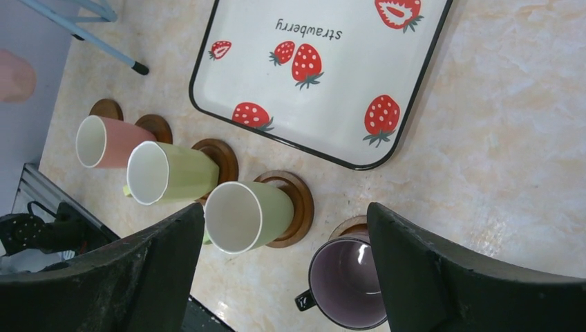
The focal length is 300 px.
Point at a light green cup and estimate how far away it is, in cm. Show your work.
Location: (171, 172)
Edges: (168, 202), (176, 146)
Span in pixels = √((176 - 168)² + (202 - 146)²) = 57 px
Real span ≈ 7.4 cm
Depth = focal length × real span / span in pixels = 300 × 7.4 / 57 = 38.9 cm
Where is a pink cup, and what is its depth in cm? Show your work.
Location: (108, 137)
Edges: (110, 167), (119, 121)
Span in pixels = √((119 - 110)² + (167 - 121)²) = 47 px
Real span ≈ 7.6 cm
Depth = focal length × real span / span in pixels = 300 × 7.6 / 47 = 48.5 cm
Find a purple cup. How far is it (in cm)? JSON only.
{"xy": [343, 292], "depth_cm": 34.5}
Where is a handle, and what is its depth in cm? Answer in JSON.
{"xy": [304, 300], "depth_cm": 32.4}
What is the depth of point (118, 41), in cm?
62.5
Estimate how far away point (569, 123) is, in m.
0.295
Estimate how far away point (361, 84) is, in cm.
38.8
